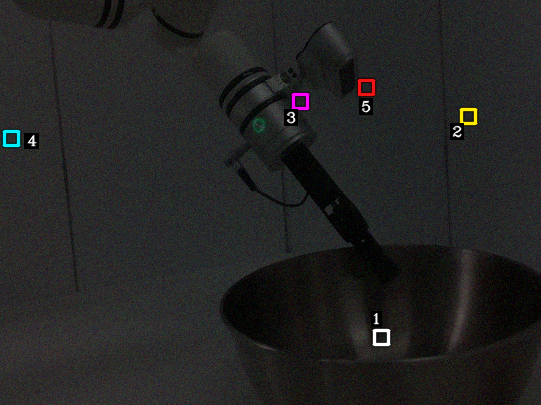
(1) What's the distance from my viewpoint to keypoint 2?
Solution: Roughly 67.0 cm.
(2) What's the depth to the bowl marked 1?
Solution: I'd say 44.5 cm.
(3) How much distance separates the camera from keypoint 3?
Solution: Depth: 96.8 cm.
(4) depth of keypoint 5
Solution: 81.8 cm.
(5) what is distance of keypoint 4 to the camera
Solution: Looks like 76.8 cm.
